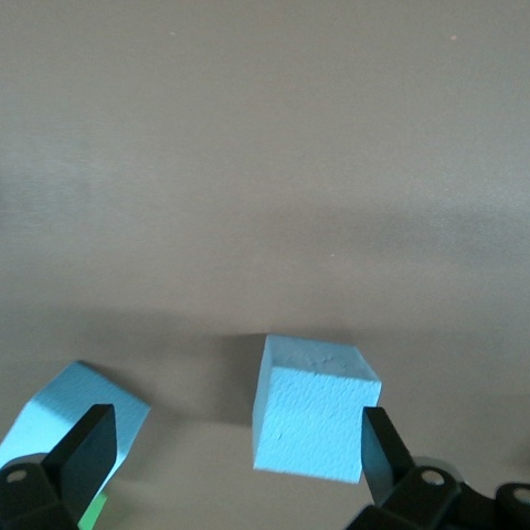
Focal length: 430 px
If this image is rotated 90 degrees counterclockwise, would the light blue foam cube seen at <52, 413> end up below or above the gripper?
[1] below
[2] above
1
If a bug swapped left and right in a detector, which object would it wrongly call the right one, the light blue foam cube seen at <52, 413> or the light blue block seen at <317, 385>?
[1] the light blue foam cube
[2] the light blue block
1
